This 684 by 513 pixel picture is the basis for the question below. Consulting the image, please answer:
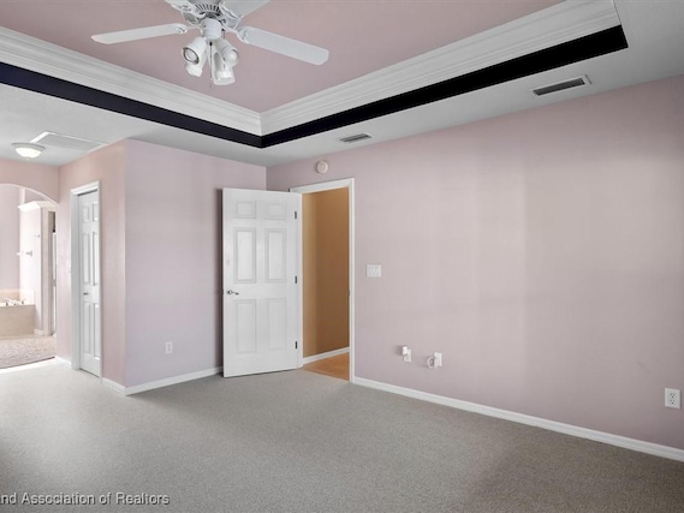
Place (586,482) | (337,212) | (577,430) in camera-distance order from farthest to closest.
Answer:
(337,212), (577,430), (586,482)

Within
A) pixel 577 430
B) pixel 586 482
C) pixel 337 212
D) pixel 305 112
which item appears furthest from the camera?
pixel 337 212

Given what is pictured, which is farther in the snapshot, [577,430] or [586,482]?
[577,430]

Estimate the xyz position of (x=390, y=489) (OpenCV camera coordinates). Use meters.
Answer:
(0.27, 1.30, 2.35)

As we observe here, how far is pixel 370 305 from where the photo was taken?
13.9ft

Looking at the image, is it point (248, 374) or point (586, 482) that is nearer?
point (586, 482)

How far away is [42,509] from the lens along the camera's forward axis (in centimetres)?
212

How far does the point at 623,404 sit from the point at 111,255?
177 inches

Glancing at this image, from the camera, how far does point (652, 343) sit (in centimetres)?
277

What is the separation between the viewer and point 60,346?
5.22 metres

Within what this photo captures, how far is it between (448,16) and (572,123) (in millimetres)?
1264

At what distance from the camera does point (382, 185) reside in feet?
13.6

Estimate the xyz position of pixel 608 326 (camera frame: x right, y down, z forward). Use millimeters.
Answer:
(1825, 477, 2917)

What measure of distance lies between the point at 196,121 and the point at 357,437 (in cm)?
296

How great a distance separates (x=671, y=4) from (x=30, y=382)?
227 inches

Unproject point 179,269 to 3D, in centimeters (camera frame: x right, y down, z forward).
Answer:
(-171, 14, 440)

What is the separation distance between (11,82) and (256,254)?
101 inches

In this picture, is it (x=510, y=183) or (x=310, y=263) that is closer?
(x=510, y=183)

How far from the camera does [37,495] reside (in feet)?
7.38

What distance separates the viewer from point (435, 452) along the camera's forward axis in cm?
279

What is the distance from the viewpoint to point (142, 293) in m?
4.07

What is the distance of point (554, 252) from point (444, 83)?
1476 millimetres

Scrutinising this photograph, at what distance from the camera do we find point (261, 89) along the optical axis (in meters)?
3.55
